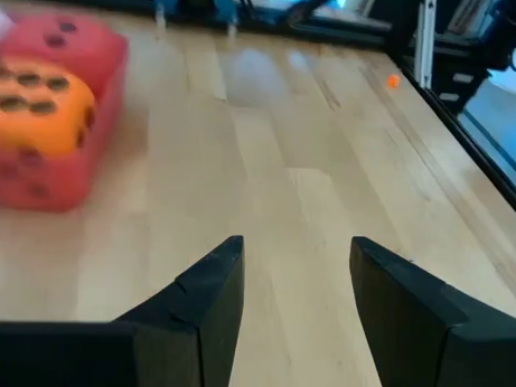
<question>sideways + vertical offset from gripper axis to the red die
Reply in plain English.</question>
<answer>Translate 6.8 inches left and 2.8 inches up.</answer>
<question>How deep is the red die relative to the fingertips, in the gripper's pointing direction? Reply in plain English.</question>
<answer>I'd say 9.1 inches.</answer>
